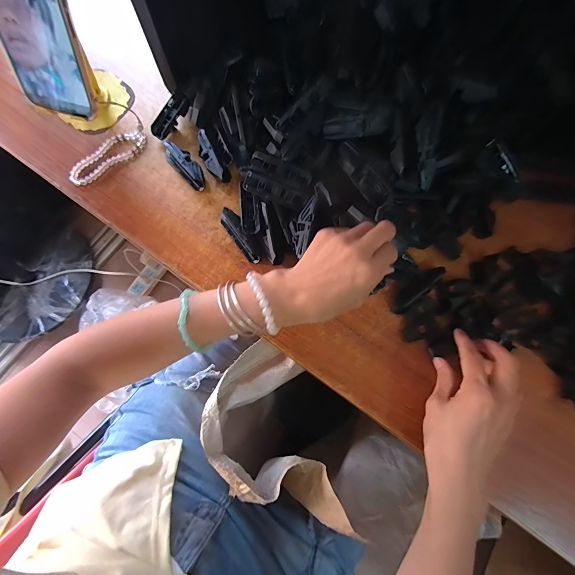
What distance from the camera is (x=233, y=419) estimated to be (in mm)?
507

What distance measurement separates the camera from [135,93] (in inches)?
16.53

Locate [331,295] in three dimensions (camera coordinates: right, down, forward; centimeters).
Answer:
(3.7, 0.7, 26.2)

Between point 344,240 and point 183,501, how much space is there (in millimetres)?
342

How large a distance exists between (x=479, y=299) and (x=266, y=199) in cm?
26.6

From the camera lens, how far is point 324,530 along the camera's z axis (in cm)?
40.6

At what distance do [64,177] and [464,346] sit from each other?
0.49 metres

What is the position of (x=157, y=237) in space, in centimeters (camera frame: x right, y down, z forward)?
(-15.4, -5.9, 36.8)

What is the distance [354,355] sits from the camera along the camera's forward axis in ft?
1.11

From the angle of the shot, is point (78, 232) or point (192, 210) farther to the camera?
point (78, 232)

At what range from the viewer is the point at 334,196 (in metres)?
0.34

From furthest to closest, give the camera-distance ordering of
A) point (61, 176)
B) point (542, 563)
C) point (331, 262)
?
point (542, 563), point (61, 176), point (331, 262)

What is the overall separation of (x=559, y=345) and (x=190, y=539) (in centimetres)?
43.3

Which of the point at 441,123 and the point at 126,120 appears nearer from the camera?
the point at 441,123

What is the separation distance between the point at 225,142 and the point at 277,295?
21.8cm

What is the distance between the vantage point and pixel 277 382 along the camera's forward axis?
0.41 meters

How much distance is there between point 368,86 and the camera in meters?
0.33

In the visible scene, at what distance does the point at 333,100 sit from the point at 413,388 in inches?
12.50

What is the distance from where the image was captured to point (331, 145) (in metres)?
0.34

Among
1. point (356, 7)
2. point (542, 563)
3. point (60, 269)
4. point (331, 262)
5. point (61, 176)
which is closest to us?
point (331, 262)

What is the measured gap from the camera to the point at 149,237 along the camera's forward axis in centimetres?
36.7

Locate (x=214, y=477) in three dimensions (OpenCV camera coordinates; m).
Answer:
(-0.094, 0.243, 0.398)
